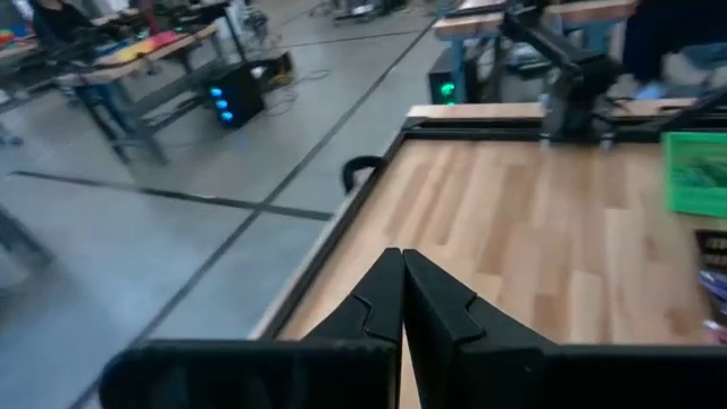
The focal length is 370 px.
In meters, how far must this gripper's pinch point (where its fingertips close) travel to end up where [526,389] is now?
0.07

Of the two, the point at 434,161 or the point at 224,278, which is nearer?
the point at 434,161

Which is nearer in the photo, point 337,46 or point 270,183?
point 270,183

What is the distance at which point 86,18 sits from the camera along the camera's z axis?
3.00 metres

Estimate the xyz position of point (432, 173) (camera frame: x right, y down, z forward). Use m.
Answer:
(0.141, -0.073, 0.780)

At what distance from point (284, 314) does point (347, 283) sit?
10.8 cm

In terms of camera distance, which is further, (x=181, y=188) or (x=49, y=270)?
(x=181, y=188)

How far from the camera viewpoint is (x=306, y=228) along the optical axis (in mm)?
2193

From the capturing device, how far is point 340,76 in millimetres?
4203

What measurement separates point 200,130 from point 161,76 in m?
0.67

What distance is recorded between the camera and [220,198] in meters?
2.69

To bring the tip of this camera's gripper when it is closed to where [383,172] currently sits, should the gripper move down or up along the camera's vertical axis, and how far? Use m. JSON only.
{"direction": "up", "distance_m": 0.099}

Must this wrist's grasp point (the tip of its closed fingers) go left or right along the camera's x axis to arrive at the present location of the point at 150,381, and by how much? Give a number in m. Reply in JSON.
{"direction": "left", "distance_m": 0.031}

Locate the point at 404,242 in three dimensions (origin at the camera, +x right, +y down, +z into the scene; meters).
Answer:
(0.068, 0.060, 0.637)

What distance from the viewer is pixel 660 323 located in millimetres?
428

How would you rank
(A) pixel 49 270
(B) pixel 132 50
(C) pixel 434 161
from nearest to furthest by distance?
(C) pixel 434 161 < (A) pixel 49 270 < (B) pixel 132 50

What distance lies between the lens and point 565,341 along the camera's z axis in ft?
1.44

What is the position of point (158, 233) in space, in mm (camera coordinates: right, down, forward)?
(-1428, 177, 2515)

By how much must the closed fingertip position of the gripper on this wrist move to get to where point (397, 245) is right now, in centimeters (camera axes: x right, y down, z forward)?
(4.4, 4.7, 52.7)

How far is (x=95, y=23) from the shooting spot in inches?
118.94

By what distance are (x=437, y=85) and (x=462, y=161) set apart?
1596 mm

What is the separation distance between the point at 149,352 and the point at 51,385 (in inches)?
92.07

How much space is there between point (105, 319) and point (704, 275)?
242.1 cm

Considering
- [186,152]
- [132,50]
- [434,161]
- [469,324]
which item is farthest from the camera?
[186,152]

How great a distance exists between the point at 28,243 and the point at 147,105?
1375mm

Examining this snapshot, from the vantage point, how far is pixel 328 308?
56.4cm

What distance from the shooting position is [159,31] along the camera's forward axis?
3171 millimetres
